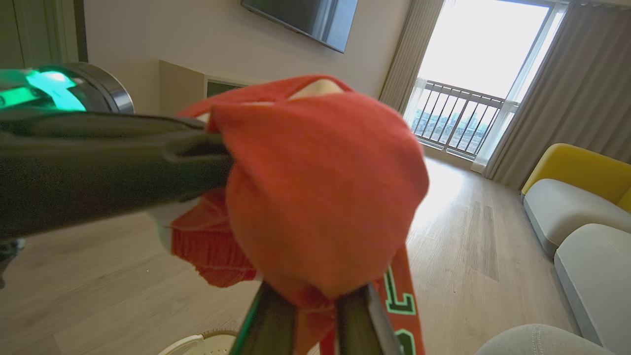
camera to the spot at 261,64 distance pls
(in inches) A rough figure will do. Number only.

69

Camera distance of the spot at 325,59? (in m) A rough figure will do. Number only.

2.27

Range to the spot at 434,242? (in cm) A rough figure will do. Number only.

122

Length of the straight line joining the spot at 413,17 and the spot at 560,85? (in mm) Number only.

1783

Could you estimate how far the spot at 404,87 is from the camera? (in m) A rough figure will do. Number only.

3.20

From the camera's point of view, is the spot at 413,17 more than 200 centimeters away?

Yes

